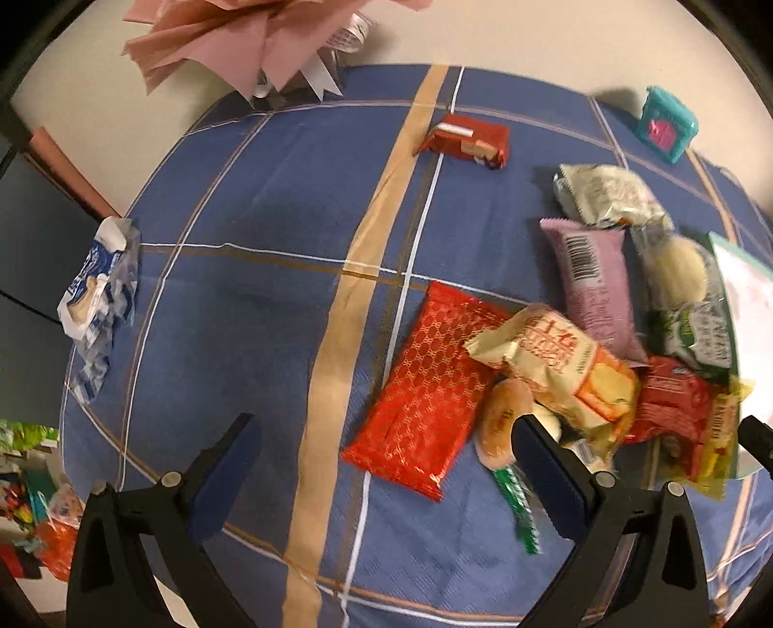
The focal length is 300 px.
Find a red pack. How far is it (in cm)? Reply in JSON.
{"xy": [424, 386], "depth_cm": 16.1}
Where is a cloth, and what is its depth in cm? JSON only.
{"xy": [242, 290], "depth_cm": 20.9}
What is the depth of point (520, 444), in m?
0.097
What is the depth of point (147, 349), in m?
0.208
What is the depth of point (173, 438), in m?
0.180
